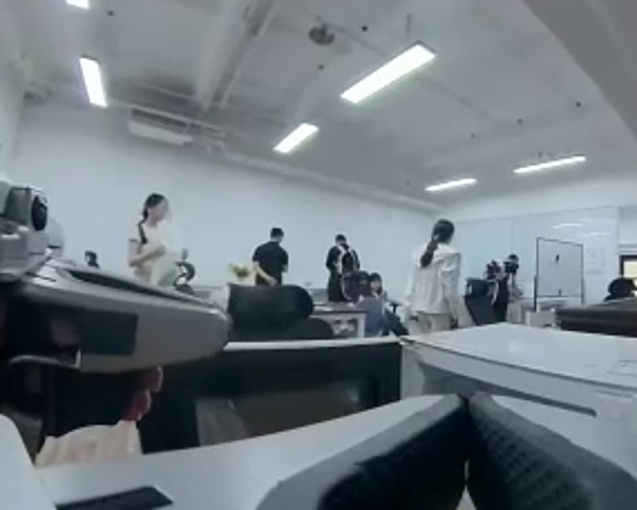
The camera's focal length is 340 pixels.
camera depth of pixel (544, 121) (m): 4.2
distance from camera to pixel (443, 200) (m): 6.2
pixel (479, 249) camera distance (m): 5.7
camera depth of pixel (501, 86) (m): 3.7
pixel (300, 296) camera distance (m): 1.4
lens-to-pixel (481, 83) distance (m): 3.7
